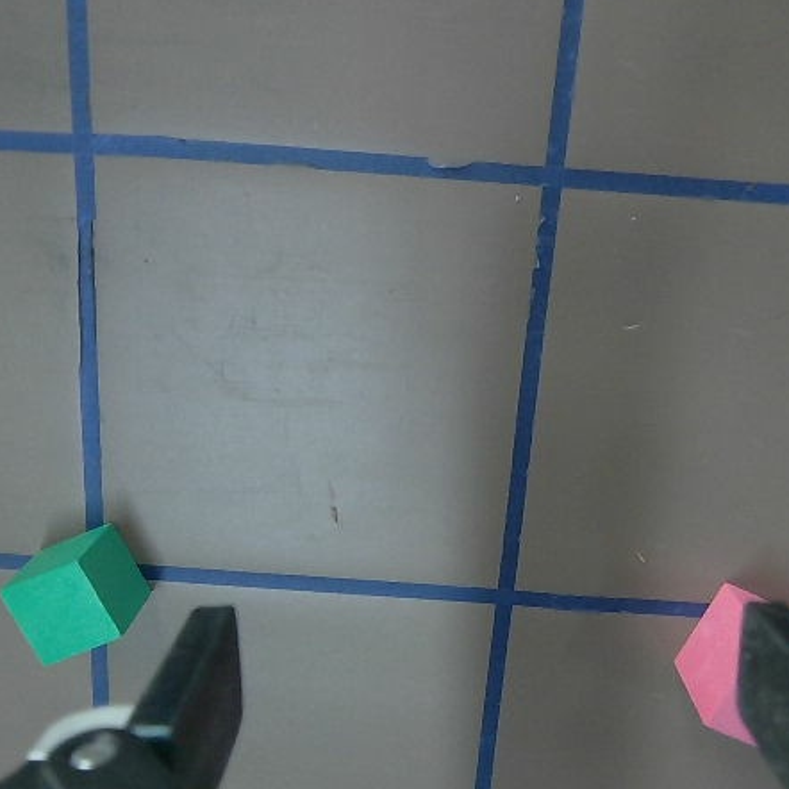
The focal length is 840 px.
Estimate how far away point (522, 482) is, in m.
0.468
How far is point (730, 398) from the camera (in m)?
0.454
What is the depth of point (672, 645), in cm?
49.5
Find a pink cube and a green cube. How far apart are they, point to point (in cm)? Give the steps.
Pink cube: pixel (716, 656), depth ≈ 45.4 cm
Green cube: pixel (72, 593), depth ≈ 43.5 cm
Gap across the image ≈ 34.4 cm
Depth gap = 45.4 - 43.5 = 1.9 cm
Distance = √(gap across the image² + depth gap²) = √(34.4² + 1.9²) = 34.5 cm
